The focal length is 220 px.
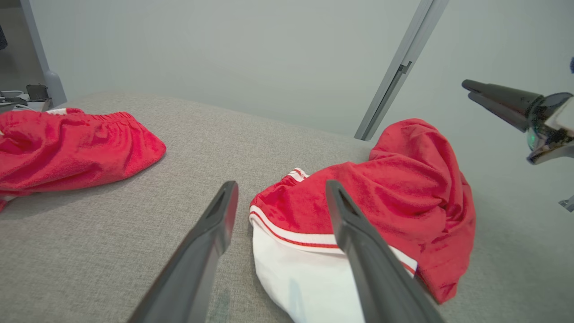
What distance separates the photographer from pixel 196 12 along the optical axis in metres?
0.540

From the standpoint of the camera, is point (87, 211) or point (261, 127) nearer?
point (87, 211)

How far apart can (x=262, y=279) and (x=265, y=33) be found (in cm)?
60.2

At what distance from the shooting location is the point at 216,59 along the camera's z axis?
0.609 meters

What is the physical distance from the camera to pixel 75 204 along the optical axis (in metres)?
0.184

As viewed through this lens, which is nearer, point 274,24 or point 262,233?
point 262,233

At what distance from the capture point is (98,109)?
31.8 centimetres

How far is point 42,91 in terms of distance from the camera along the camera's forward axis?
0.877m

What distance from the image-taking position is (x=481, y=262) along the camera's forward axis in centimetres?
24.2

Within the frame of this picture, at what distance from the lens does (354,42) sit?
1.910 feet

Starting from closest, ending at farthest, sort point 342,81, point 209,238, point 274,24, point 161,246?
point 209,238 < point 161,246 < point 274,24 < point 342,81

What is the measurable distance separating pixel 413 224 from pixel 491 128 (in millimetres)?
797

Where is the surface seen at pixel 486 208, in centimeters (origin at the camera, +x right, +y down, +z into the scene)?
(31.9, 6.2, 34.0)

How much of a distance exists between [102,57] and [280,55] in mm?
506

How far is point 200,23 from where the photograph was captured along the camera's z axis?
55.5cm

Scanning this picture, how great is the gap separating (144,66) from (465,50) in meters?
0.905

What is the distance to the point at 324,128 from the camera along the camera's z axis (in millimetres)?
738

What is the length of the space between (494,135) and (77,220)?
42.11 inches

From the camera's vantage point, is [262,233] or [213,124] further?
[213,124]

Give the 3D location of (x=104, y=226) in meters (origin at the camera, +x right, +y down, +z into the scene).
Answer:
(-0.149, 0.046, 0.175)

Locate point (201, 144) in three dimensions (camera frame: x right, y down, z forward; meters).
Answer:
(-0.113, -0.034, 0.290)

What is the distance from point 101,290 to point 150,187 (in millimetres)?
97

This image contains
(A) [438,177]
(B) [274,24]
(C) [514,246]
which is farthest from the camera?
(B) [274,24]
